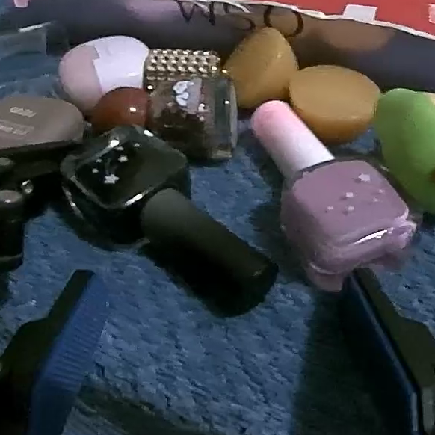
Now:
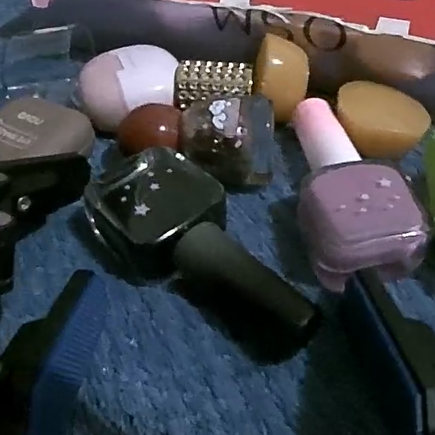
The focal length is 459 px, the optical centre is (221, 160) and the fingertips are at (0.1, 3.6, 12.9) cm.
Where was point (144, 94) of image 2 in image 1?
[118, 80]
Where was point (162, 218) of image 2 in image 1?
[129, 186]
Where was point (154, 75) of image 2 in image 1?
[128, 63]
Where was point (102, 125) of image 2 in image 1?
[84, 111]
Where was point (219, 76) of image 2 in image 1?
[185, 60]
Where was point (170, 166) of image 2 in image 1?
[137, 141]
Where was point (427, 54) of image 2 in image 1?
[391, 38]
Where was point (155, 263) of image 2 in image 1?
[126, 231]
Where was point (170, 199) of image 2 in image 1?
[137, 169]
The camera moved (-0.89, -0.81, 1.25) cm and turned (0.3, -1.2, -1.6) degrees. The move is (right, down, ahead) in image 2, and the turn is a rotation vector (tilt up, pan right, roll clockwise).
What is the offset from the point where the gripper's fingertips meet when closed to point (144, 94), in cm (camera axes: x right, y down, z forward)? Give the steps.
Match in image 1: (118, 80)
Lens distortion: too large to triangulate
Estimated depth ≈ 17.8 cm
Right of the camera = (x − centre x) × depth / focal length = (144 − 221) × 17.8 / 459 = -3.0 cm
Down from the camera = (y − centre y) × depth / focal length = (94 − 160) × 17.8 / 459 = -2.6 cm
Offset = (right, down, depth) − fingertips = (-3.0, -2.6, 17.8) − (0.1, 3.6, 12.9) = (-3.1, -6.2, 4.9) cm
Between the fingers? no
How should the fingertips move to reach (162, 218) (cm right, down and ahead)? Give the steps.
Match in image 1: (129, 186)
Lens distortion: small
With the camera's turn undone = (129, 186) rotated by (-0.3, 1.2, 1.6) degrees = (138, 186)
Parallax in y = 186 − 218 = -32 px
Pixels from centre = 186 − 160 = 26 px
Depth = (focal length × move down − pixels from centre × move ahead) / parallax = (459 × (-0.81) − 26 × 1.25) / (-32) = (-371.79 − 32.5) / (-32) = -404.29 / (-32) = 12.6 cm
Right of the camera = (x − centre x) × depth / focal length = (162 − 221) × 12.6 / 459 = -1.6 cm
Down from the camera = (y − centre y) × depth / focal length = (218 − 160) × 12.6 / 459 = 1.6 cm
Offset = (right, down, depth) − fingertips = (-1.6, 1.6, 12.6) − (0.1, 3.6, 12.9) = (-1.7, -2.0, -0.3) cm
Between the fingers? no
